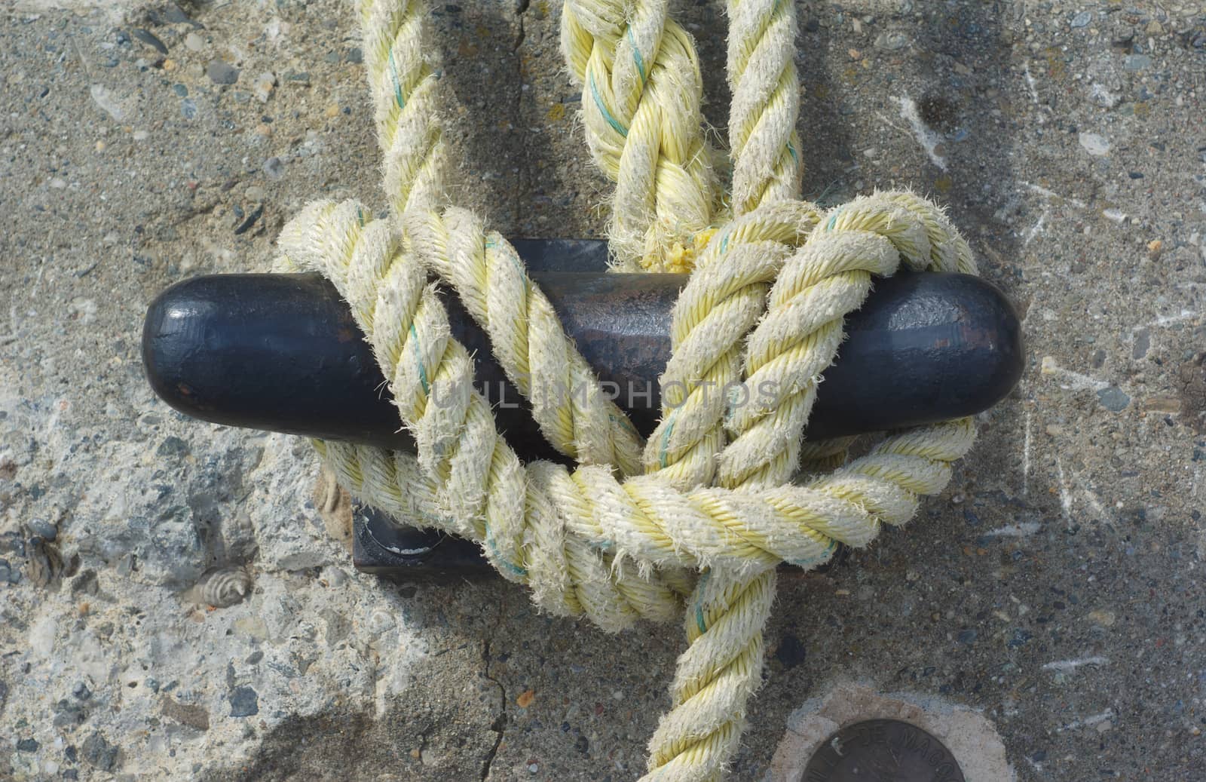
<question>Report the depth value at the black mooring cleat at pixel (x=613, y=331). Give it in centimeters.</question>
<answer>66.7</answer>
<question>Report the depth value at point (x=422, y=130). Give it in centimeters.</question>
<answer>76.1</answer>
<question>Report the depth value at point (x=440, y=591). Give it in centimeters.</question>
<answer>80.5</answer>
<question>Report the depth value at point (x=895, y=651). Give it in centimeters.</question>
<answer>79.4</answer>
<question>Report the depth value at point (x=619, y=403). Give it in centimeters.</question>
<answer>67.5</answer>
